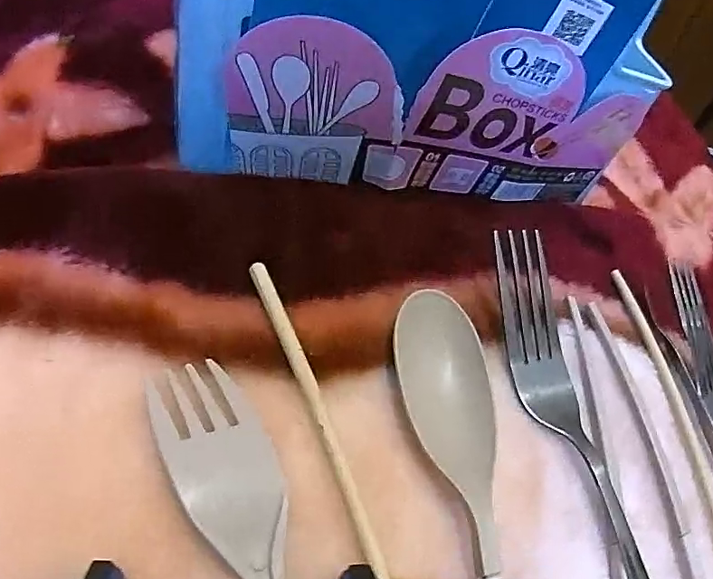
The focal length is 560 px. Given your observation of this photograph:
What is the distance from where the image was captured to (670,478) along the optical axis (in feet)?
0.54

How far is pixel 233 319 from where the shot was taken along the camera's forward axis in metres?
0.15

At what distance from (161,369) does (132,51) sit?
17.0cm

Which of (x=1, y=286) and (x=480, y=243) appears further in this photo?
(x=480, y=243)

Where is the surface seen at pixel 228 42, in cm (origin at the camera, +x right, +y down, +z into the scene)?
(-3.3, -7.5, 15.1)

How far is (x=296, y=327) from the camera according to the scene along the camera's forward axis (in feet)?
0.51

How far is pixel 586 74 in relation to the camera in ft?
0.57

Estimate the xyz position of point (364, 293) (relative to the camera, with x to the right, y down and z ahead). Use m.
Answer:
(0.002, 0.001, 0.169)

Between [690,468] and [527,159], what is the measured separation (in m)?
0.13

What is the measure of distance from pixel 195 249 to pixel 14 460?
0.08 m

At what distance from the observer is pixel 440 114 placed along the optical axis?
0.579 ft

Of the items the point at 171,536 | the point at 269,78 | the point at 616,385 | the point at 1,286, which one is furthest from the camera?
the point at 616,385

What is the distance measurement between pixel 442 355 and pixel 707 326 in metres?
0.16

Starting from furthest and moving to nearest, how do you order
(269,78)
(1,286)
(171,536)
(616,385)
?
(616,385), (269,78), (1,286), (171,536)

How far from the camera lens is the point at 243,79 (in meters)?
0.16

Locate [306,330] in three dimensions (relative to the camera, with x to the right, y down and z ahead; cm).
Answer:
(-1.4, 1.1, 15.5)

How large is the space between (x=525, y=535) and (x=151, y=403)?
0.11 meters

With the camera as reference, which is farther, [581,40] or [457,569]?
[581,40]

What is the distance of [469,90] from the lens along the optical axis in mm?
170

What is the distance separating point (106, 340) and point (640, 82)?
20.8 cm

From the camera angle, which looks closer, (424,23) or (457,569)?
(457,569)

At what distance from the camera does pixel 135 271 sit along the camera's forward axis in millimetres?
152

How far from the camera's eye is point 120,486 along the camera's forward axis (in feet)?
0.38
